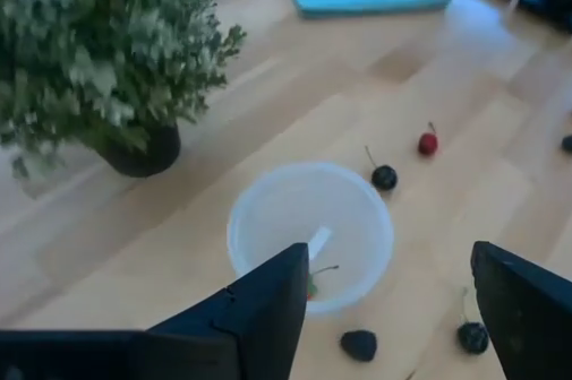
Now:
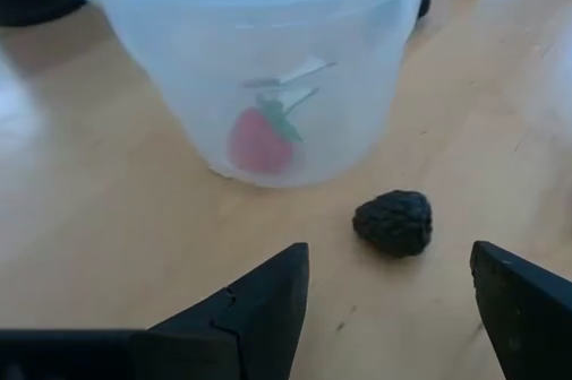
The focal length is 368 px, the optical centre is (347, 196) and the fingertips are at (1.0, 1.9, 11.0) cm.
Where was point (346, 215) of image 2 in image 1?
[337, 337]
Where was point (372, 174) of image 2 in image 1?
[357, 316]
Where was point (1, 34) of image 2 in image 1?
[131, 185]
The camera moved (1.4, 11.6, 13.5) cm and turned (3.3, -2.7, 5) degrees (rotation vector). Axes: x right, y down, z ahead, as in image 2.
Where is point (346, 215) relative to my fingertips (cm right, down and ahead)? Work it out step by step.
Same point in image 1: (337, 337)
Lens distortion: small
With the camera's turn undone = (337, 337) rotated by (-3.3, 2.7, -5) degrees = (368, 362)
Parallax in y = 362 - 215 = 147 px
Pixels from centre = 362 - 196 = 166 px
Depth = (focal length × move down - pixels from centre × move ahead) / parallax = (368 × 11.6 - 166 × 13.5) / 147 = (4268.8 - 2241) / 147 = 2027.8 / 147 = 13.8 cm
Right of the camera = (x - centre x) × depth / focal length = (346 - 347) × 13.8 / 368 = 0.0 cm
Down from the camera = (y - centre y) × depth / focal length = (215 - 196) × 13.8 / 368 = 0.7 cm
Offset = (right, down, depth) - fingertips = (0.0, 0.7, 13.8) - (1.0, 1.9, 11.0) = (-1.0, -1.2, 2.8) cm
Would closing now pinch that exact spot? no
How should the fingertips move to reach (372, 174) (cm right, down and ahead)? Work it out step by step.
Same point in image 1: (357, 316)
Lens distortion: small
With the camera's turn undone = (357, 316) rotated by (-3.3, 2.7, -5) degrees = (386, 338)
Parallax in y = 338 - 174 = 164 px
Pixels from centre = 338 - 196 = 142 px
Depth = (focal length × move down - pixels from centre × move ahead) / parallax = (368 × 11.6 - 142 × 13.5) / 164 = (4268.8 - 1917) / 164 = 2351.8 / 164 = 14.3 cm
Right of the camera = (x - centre x) × depth / focal length = (372 - 347) × 14.3 / 368 = 1.0 cm
Down from the camera = (y - centre y) × depth / focal length = (174 - 196) × 14.3 / 368 = -0.9 cm
Offset = (right, down, depth) - fingertips = (1.0, -0.9, 14.3) - (1.0, 1.9, 11.0) = (0.0, -2.8, 3.3) cm
Would closing now pinch that exact spot? no
